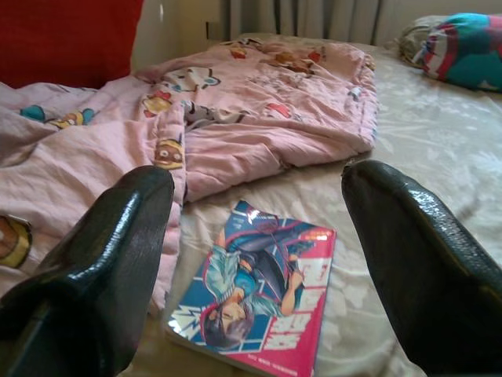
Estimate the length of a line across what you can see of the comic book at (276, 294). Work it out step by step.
Actual span ≈ 14.7 cm
Edges: (199, 270), (322, 309)
Span in pixels = sqrt((322 - 199)^2 + (309 - 270)^2) = 129 px
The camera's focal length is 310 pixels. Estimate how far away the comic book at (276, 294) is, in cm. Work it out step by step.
Depth = focal length * actual span / span in pixels = 310 * 14.7 / 129 = 35.3 cm
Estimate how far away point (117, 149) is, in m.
0.465
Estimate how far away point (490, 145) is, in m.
0.692
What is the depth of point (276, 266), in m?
0.390
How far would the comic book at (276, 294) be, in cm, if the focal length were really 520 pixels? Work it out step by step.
Depth = focal length * actual span / span in pixels = 520 * 14.7 / 129 = 59.3 cm
